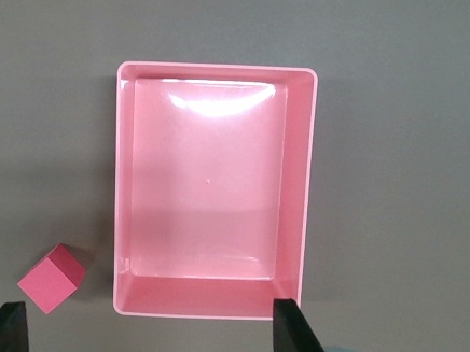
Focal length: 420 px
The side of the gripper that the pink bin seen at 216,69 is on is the right.
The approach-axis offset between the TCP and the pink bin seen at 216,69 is 36 cm.
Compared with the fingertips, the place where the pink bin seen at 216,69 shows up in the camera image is higher.
